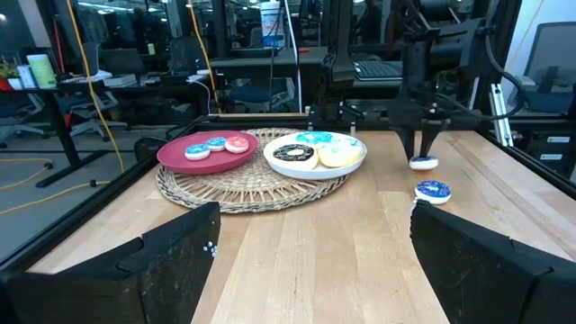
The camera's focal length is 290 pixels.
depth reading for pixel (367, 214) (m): 0.42
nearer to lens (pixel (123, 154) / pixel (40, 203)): pixel (40, 203)
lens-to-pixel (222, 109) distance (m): 2.16
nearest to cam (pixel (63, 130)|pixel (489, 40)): pixel (489, 40)
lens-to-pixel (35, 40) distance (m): 2.77
